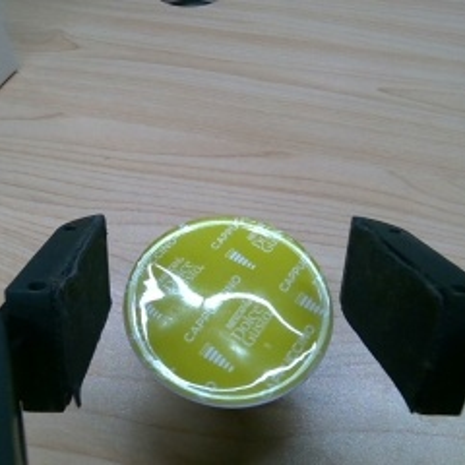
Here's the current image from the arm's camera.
Find the true width of the round yellow foil-lidded coffee capsule. In centimetres, please. Answer: 4.4 cm.
So how far away from us is the round yellow foil-lidded coffee capsule in this picture in centimetres? Answer: 9.1 cm.
